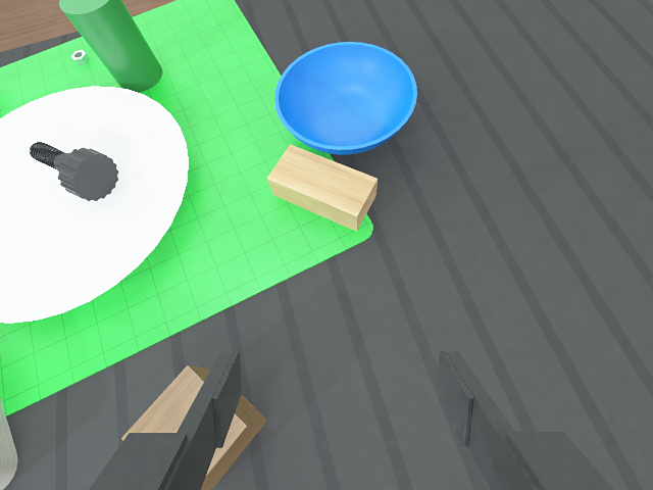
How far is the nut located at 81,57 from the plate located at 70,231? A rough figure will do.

198 millimetres

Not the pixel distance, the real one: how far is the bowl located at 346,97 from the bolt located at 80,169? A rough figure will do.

219 millimetres

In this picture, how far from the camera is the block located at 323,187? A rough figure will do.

255 millimetres

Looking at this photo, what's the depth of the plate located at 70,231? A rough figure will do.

281 millimetres

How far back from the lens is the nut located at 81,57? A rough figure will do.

357 millimetres

